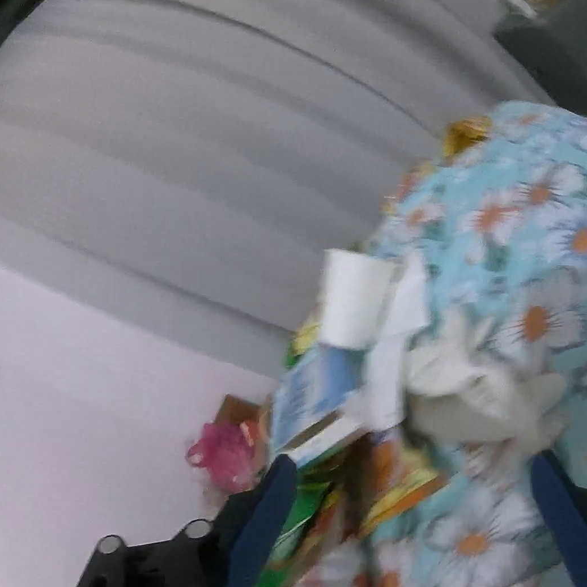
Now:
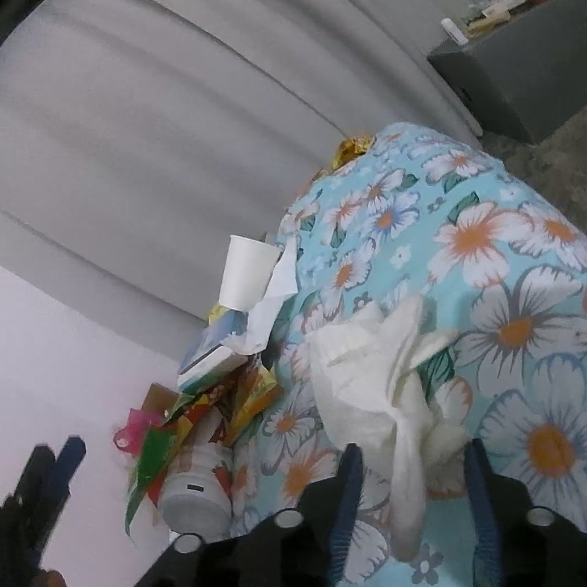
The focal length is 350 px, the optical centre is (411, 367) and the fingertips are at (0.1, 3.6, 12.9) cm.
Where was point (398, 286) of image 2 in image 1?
out of view
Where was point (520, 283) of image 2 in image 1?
out of view
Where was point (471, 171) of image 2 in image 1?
out of view
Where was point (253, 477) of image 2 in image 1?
out of view
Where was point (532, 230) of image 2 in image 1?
out of view
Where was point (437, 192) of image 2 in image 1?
out of view
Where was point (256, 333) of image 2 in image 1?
[384, 391]
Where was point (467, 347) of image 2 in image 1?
out of view
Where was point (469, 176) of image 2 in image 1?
out of view
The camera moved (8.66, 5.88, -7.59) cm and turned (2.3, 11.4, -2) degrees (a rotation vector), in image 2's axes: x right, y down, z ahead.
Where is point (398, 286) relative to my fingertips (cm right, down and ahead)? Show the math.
Same point in image 1: out of view, so can't triangulate
Depth by eye ≈ 21.9 cm
Right of the camera = (x - centre x) · depth / focal length = (398 - 411) · 21.9 / 350 = -0.8 cm
Down from the camera = (y - centre y) · depth / focal length = (286 - 367) · 21.9 / 350 = -5.1 cm
Offset = (right, down, depth) - fingertips = (-0.8, -5.1, 21.9) - (0.1, 3.6, 12.9) = (-0.9, -8.7, 9.0) cm
Between the fingers? no
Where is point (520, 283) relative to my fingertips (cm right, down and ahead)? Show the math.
Same point in image 1: out of view, so can't triangulate
Depth by eye ≈ 16.0 cm
Right of the camera ≈ 5.3 cm
Down from the camera ≈ -4.1 cm
Offset = (right, down, depth) - fingertips = (5.3, -4.1, 16.0) - (0.1, 3.6, 12.9) = (5.2, -7.7, 3.1) cm
Between the fingers? no
